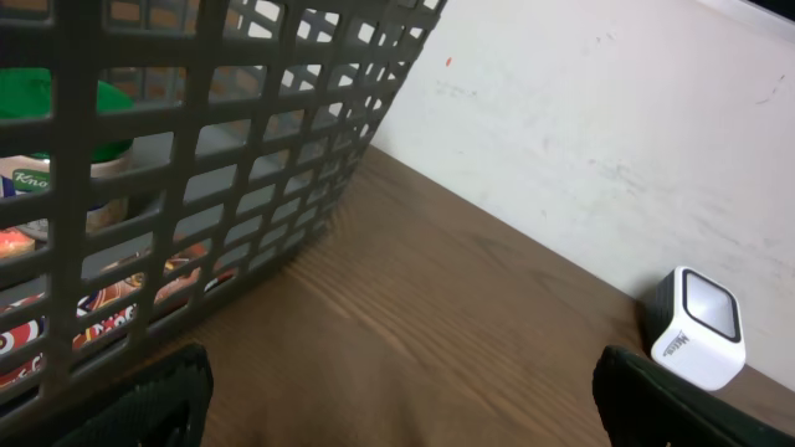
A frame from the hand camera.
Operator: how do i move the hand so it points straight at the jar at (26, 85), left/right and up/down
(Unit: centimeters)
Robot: left: 20.7 / up: 4.4
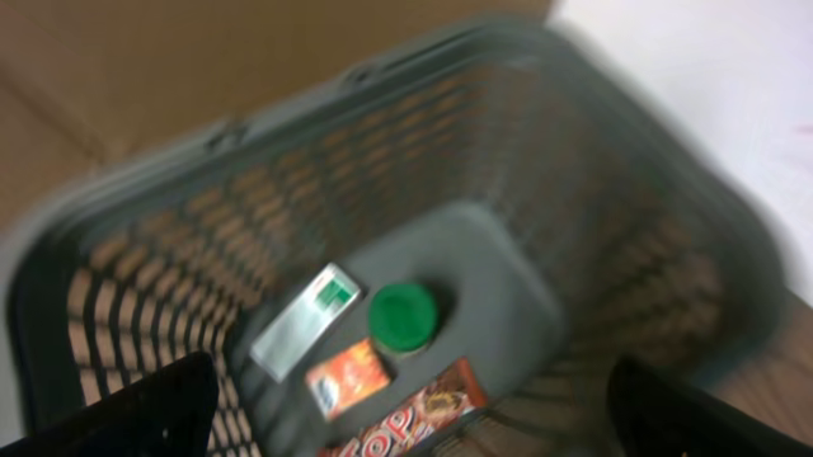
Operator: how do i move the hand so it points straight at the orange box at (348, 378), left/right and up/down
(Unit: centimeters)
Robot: left: 6.5 / down: 26.3
